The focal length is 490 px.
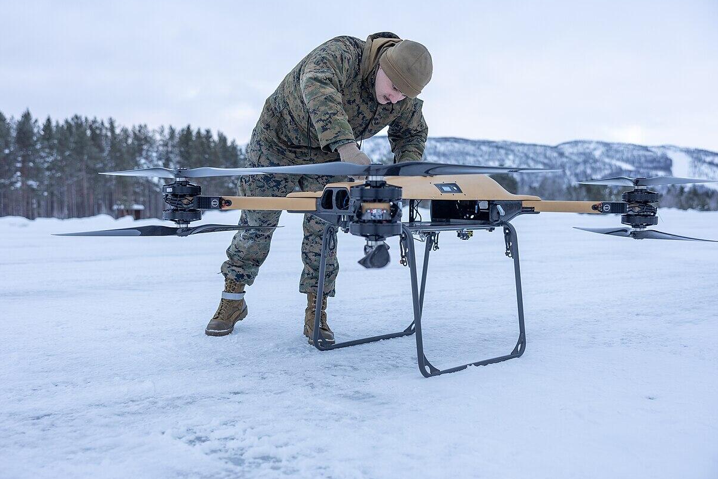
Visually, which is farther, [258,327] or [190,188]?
[258,327]

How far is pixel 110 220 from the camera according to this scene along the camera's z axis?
15733 mm

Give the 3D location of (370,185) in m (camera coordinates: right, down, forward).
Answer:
(0.04, -0.21, 1.92)

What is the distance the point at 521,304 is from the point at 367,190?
1.16m

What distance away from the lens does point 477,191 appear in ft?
8.06

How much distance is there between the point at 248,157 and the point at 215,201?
101cm

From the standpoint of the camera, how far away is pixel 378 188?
1.91 m

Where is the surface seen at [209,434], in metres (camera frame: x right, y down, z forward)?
(-0.49, 0.64, 1.63)

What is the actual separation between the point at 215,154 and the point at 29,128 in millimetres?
16849

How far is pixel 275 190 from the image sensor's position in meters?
3.08

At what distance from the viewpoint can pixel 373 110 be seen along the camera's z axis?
286 cm

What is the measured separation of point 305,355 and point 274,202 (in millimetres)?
862

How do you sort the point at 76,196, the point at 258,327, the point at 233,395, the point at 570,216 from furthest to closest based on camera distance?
the point at 76,196, the point at 570,216, the point at 258,327, the point at 233,395

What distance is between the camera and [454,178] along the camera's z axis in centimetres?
251

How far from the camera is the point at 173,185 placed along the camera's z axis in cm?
227

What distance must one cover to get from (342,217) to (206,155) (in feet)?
165

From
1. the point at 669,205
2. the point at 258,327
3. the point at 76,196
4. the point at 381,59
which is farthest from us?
the point at 669,205

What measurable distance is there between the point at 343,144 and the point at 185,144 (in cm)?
5503

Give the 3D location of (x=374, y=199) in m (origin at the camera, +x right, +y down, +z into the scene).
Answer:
(0.06, -0.15, 1.90)

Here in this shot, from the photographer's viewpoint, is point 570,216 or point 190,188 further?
point 570,216

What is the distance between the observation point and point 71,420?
1726 mm

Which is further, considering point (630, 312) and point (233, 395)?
point (630, 312)

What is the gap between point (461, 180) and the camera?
249 cm
